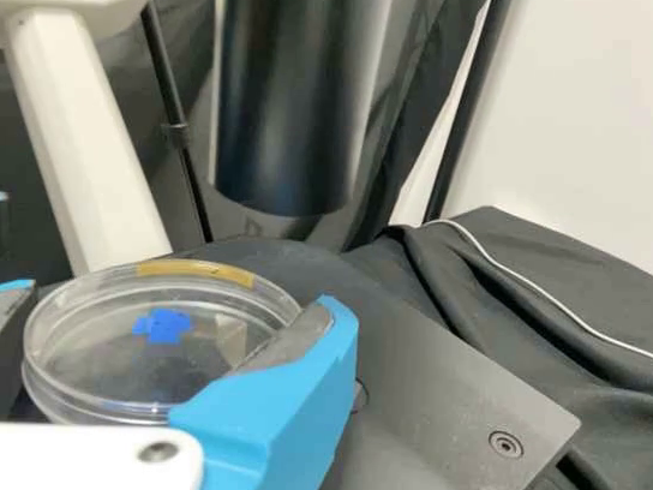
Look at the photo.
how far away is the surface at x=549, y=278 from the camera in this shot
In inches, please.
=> Roughly 28 inches from the viewpoint.
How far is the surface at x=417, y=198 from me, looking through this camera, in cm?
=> 101 centimeters or so.
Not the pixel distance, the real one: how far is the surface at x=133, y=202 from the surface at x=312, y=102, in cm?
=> Straight line: 17 centimeters.
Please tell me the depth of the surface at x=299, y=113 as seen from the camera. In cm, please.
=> That's 14 centimeters.
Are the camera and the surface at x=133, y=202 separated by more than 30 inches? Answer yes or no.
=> No
